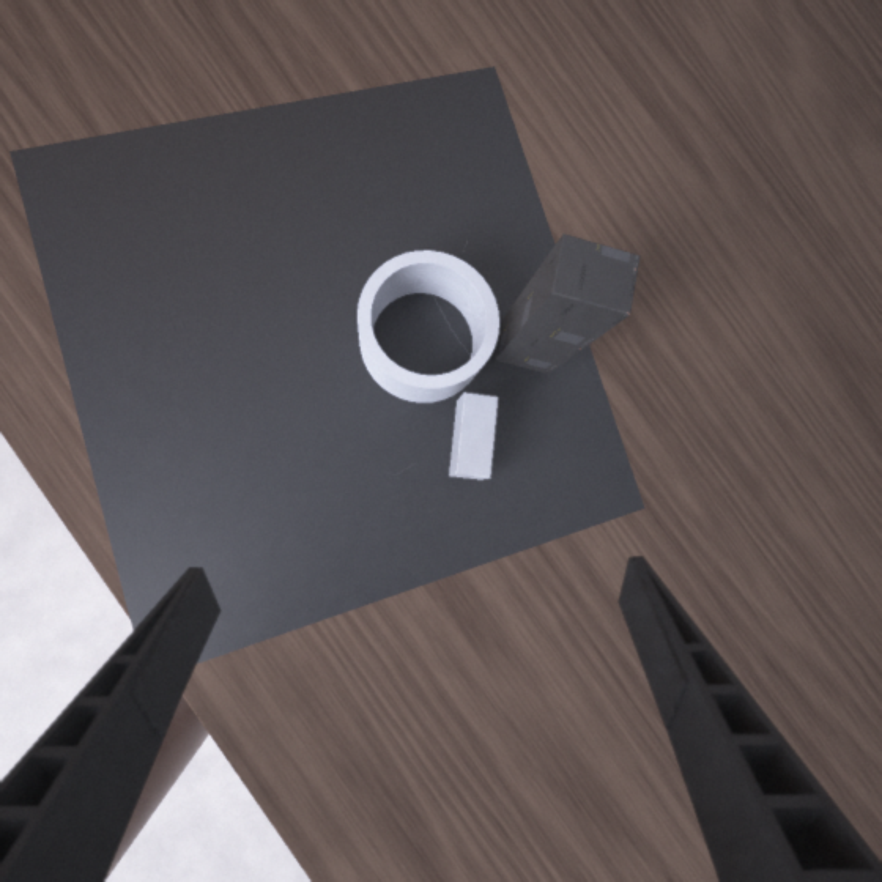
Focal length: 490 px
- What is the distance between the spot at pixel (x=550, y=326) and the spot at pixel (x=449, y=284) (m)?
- about 0.09 metres
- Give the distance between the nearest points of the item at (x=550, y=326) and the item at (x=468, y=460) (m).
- about 0.04 metres
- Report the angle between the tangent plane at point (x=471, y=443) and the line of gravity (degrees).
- about 90°
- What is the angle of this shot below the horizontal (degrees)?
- about 80°
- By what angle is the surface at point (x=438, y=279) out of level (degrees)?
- about 90°
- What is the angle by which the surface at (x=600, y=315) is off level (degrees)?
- about 89°
